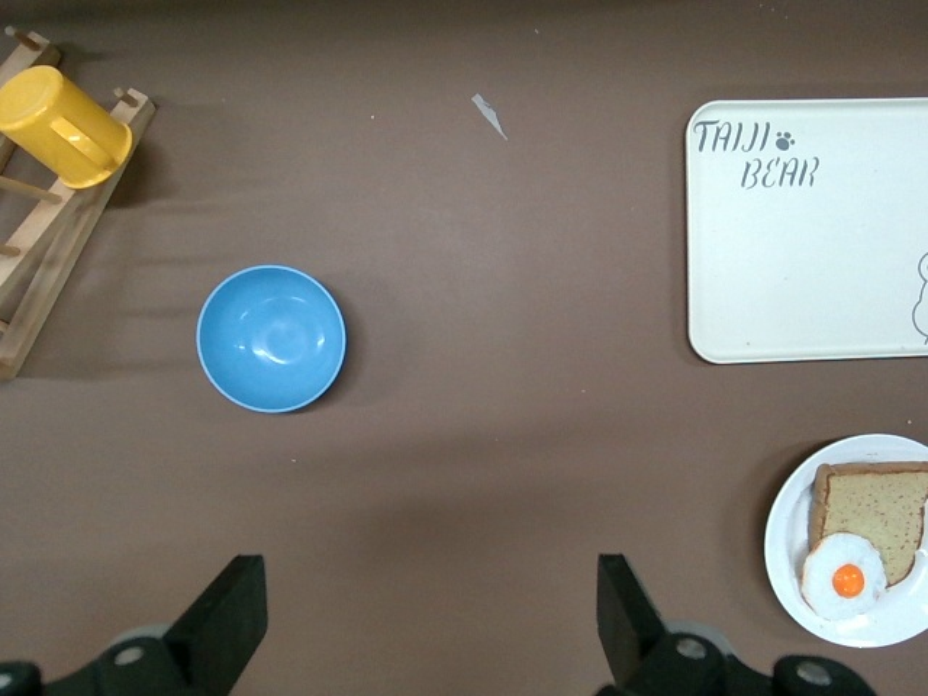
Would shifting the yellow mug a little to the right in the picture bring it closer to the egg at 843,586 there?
Yes.
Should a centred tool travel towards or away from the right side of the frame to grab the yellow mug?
Away from.
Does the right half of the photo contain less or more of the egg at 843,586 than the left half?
More.
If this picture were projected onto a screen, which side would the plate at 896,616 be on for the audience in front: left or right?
Right.
